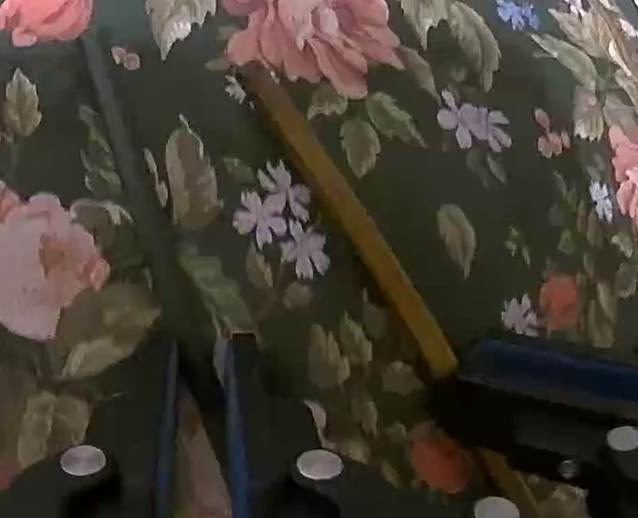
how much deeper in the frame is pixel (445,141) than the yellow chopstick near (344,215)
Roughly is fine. 1 inch
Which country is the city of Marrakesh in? Marrakesh is in Morocco.
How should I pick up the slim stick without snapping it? Grip it gently near the middle and avoid bending it.
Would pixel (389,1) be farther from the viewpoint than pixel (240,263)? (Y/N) Y
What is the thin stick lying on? A dark floral-patterned surface
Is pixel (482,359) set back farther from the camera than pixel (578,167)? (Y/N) N
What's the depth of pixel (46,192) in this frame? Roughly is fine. 5 inches
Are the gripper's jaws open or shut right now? Open, with gaps between them
